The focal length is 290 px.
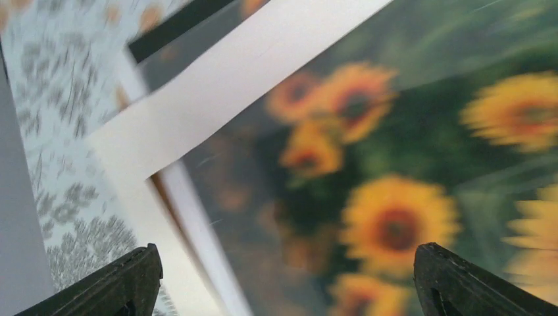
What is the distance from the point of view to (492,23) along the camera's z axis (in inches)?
6.08

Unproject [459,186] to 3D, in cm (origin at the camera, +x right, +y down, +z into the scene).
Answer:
(9.7, 1.6, 15.3)

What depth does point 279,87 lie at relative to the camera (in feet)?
0.599

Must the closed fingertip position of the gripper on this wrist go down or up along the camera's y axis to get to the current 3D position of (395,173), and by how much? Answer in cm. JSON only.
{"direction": "up", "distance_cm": 2.5}

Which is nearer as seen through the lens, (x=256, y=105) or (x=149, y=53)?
(x=256, y=105)

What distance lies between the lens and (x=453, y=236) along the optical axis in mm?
152

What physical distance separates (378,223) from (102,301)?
0.449 ft

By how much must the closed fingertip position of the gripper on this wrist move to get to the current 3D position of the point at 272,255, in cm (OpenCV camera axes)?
(-0.7, 2.6, 8.2)

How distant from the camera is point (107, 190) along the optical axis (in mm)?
212

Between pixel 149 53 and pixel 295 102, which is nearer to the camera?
pixel 295 102

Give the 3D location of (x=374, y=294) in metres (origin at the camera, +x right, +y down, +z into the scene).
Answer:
(0.053, 0.078, 0.160)

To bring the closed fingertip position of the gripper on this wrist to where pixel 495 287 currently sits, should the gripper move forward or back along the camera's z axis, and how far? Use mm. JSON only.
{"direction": "back", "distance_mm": 34}

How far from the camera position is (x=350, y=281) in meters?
0.164

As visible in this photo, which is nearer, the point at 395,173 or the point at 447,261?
the point at 447,261

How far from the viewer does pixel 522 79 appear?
14.8 cm

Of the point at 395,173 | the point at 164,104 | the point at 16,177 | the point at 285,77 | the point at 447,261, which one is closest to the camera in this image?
the point at 447,261

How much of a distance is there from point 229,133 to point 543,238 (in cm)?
18.1

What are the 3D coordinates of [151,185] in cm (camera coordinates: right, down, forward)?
(-9.2, 2.0, 20.2)

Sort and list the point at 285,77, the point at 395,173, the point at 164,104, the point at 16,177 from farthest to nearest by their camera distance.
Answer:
the point at 16,177, the point at 164,104, the point at 285,77, the point at 395,173

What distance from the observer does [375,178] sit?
0.164m

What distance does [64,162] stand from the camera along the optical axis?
8.84 inches

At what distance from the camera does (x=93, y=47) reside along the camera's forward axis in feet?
0.736

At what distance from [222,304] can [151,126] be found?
132 millimetres

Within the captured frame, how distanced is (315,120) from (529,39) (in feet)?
0.392

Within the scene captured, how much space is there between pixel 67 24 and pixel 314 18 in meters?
0.206

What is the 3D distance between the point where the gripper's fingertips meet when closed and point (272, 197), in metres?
0.085

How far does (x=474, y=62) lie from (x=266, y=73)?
0.391 feet
